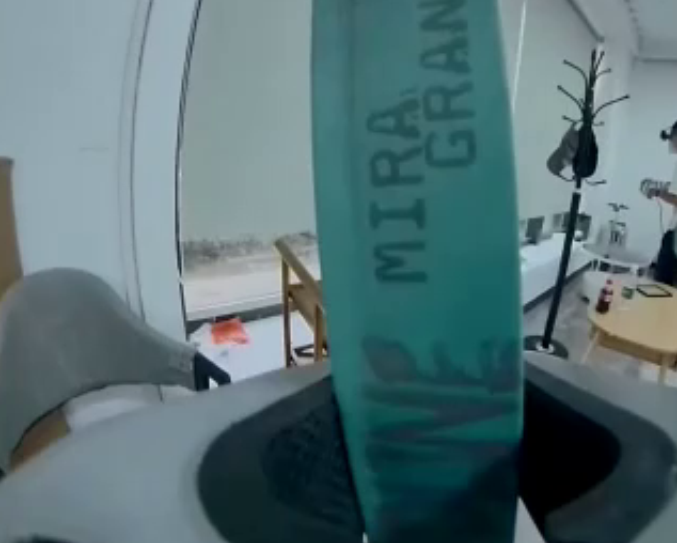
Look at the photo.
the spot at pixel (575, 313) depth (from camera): 2.081 m
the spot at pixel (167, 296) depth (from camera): 0.816 m
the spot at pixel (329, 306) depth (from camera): 0.080 m
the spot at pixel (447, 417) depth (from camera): 0.080 m
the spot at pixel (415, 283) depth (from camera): 0.071 m
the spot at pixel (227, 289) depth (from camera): 1.249 m
